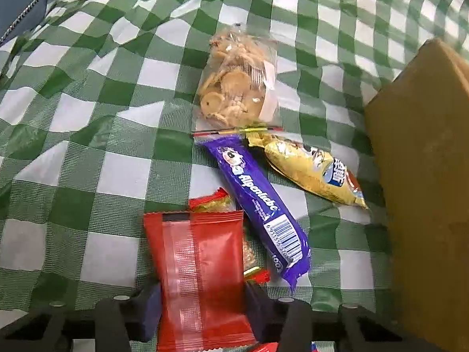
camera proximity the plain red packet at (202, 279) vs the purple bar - The plain red packet.
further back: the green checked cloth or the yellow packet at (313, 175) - The yellow packet.
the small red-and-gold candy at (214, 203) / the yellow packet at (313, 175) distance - 85mm.
